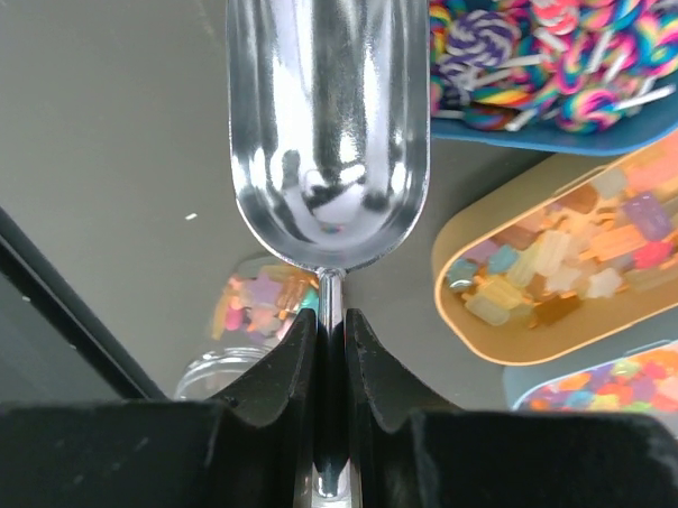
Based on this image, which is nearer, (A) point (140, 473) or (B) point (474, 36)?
(A) point (140, 473)

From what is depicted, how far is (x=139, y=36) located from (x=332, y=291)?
0.181 m

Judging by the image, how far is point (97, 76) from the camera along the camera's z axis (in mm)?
234

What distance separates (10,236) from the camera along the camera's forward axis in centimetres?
30.2

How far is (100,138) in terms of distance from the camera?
0.833 ft

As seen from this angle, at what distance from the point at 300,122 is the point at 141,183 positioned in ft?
0.612

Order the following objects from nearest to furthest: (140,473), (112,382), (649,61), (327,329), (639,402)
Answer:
(140,473) < (327,329) < (649,61) < (639,402) < (112,382)

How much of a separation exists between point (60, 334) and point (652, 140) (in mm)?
407

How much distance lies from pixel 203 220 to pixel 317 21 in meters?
0.194

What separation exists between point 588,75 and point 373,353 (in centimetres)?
16.1

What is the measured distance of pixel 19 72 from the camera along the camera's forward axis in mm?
237

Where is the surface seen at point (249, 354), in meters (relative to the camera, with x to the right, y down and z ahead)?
(-0.044, 0.050, 0.217)

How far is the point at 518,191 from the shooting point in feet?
0.726

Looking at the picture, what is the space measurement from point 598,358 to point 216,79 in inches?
10.81

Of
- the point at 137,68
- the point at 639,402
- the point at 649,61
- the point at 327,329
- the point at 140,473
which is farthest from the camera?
the point at 639,402

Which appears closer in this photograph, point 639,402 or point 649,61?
point 649,61

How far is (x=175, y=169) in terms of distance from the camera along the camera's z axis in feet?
0.857

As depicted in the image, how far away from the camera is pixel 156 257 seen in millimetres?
300

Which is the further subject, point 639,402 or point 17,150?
point 639,402

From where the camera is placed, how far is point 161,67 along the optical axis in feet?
0.750

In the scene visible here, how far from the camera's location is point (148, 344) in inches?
13.81

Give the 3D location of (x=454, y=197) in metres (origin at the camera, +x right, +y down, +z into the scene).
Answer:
(0.067, -0.033, 0.255)

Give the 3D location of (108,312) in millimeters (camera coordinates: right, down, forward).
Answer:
(-175, 44, 333)
